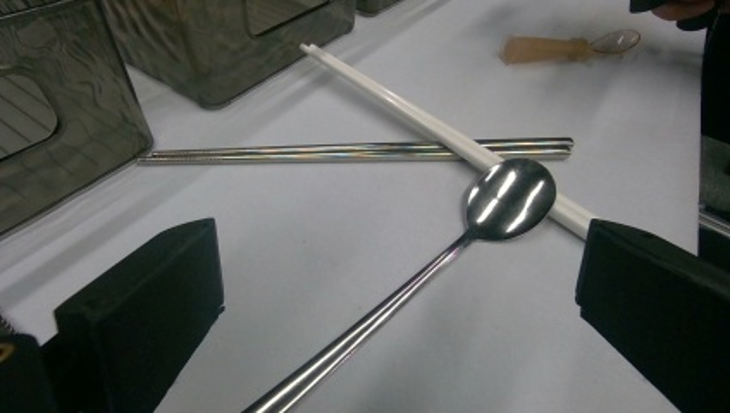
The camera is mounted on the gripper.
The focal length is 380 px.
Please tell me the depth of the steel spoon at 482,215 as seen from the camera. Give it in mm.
approx. 181 mm
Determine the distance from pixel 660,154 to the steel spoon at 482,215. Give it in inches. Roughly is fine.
approx. 6 in
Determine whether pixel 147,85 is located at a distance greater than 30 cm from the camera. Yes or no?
no
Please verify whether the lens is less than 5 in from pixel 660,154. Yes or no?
no
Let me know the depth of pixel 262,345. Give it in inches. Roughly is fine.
approx. 5 in
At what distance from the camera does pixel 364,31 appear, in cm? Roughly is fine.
approx. 30 cm
